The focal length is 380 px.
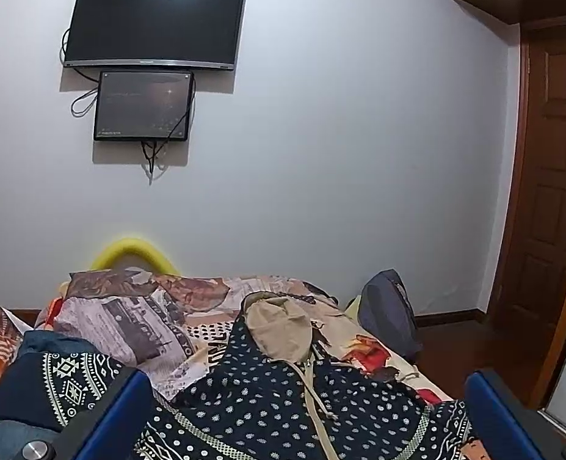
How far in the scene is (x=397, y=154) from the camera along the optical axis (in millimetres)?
1824

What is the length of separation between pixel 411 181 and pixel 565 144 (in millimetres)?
951

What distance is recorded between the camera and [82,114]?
1345mm

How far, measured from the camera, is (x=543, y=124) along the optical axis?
176.3 cm

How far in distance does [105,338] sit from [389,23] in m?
1.846

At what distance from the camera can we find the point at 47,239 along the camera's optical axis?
139.4cm

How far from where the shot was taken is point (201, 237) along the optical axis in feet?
5.297

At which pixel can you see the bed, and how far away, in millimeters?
(198,311), 860 millimeters

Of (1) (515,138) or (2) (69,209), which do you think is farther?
(1) (515,138)

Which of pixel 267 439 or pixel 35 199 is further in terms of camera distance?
pixel 35 199

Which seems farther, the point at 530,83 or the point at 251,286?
the point at 530,83

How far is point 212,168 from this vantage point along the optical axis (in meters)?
1.567

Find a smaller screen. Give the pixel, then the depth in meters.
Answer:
(143, 107), 1.353 meters

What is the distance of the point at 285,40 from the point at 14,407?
1.636 m

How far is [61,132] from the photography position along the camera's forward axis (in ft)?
4.365

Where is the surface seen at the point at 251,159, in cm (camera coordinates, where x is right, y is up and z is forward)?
(-13.9, 30.9, 161.0)

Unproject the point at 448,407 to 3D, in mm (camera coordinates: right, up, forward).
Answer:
(277, -295, 533)

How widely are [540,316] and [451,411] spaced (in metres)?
1.708

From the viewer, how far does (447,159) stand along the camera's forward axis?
1.927 metres
